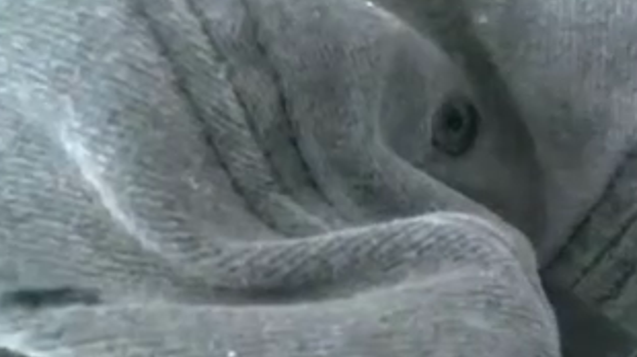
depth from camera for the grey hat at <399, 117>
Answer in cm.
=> 8.8
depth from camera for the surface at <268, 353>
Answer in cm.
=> 6.8
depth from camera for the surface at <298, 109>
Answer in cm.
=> 8.3
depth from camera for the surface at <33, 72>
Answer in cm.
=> 7.9
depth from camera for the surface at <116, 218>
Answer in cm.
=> 7.7
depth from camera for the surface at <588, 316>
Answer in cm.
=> 7.9
